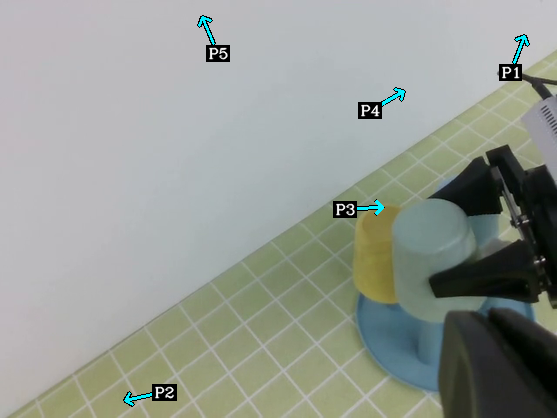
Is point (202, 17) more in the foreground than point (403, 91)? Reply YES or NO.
YES

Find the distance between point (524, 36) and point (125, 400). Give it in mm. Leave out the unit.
684

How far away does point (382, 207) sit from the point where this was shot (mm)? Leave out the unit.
510

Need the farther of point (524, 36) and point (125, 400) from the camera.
point (524, 36)

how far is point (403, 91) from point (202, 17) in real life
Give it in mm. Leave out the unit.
305

